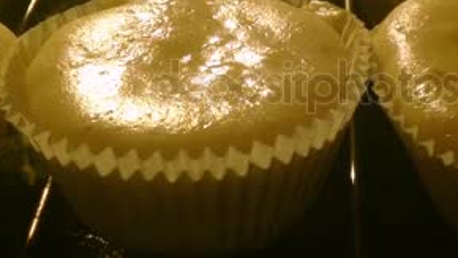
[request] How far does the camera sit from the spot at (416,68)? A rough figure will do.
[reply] About 31 centimetres
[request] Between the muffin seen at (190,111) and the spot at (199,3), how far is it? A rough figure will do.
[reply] About 4 centimetres
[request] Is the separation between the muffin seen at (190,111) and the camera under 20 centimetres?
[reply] No
